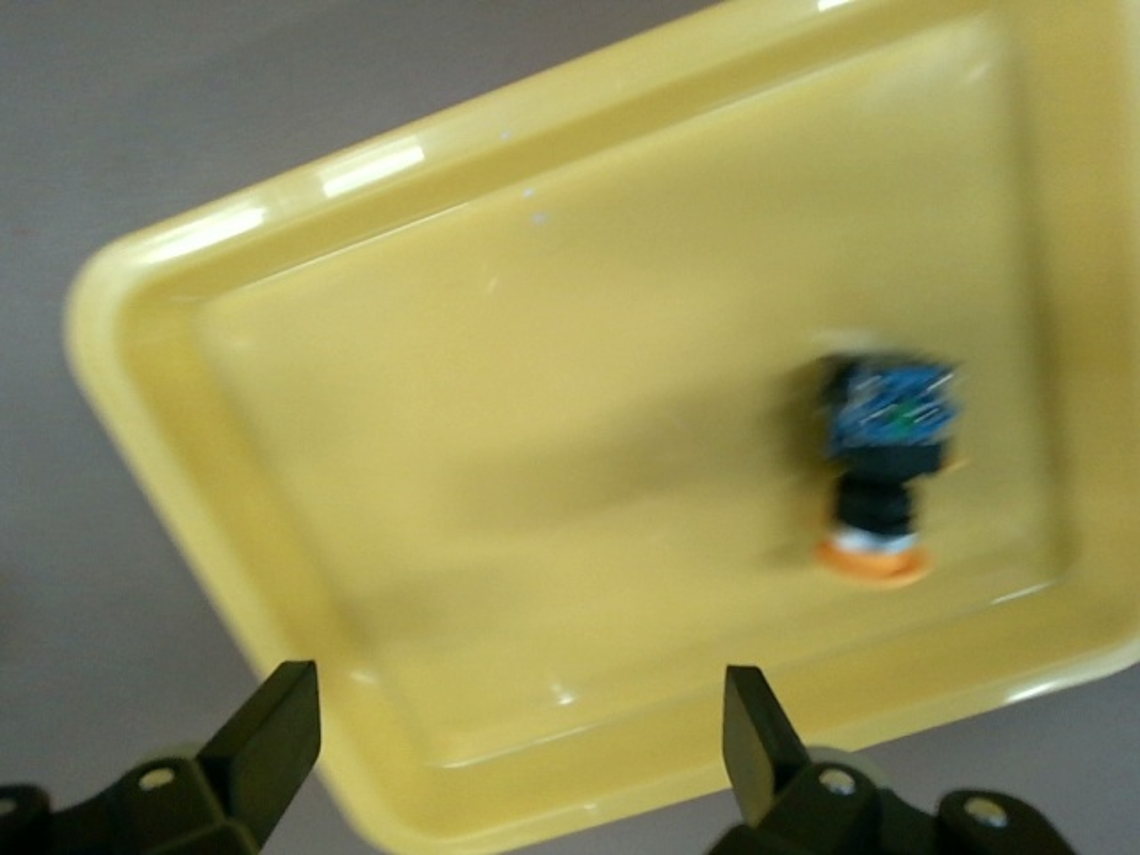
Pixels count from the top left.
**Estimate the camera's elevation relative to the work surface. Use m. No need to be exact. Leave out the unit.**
0.24

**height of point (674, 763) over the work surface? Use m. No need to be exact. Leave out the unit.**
0.02

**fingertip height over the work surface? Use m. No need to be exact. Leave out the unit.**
0.10

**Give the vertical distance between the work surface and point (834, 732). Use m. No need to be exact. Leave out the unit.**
0.02

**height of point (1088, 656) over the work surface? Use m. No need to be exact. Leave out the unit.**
0.02

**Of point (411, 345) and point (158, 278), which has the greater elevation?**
point (158, 278)

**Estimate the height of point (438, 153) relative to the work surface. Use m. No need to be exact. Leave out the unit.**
0.02

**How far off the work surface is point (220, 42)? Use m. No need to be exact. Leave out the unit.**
0.00

